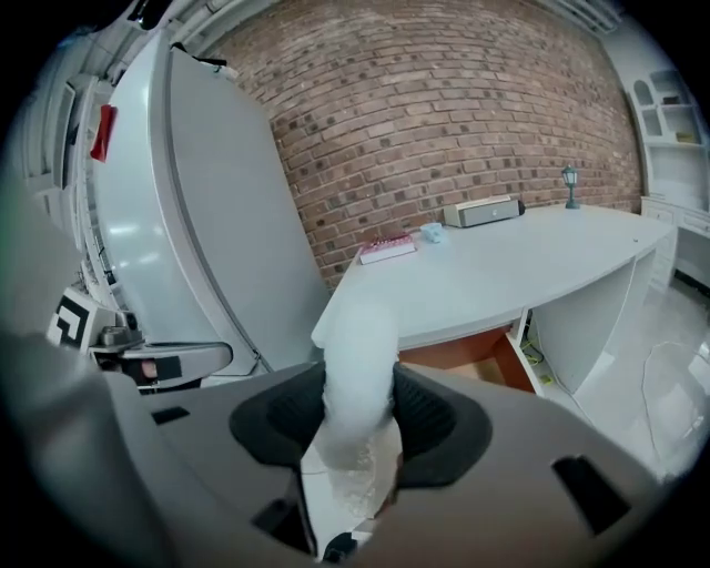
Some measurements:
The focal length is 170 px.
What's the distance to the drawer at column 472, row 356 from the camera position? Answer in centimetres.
about 31.5 centimetres
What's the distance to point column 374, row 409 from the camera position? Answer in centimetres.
about 8.2 centimetres
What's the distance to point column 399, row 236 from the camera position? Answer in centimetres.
about 53.7 centimetres
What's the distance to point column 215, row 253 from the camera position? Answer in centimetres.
about 25.6 centimetres
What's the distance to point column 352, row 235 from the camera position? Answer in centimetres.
about 74.0 centimetres
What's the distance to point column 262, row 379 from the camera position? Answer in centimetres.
about 6.3 centimetres
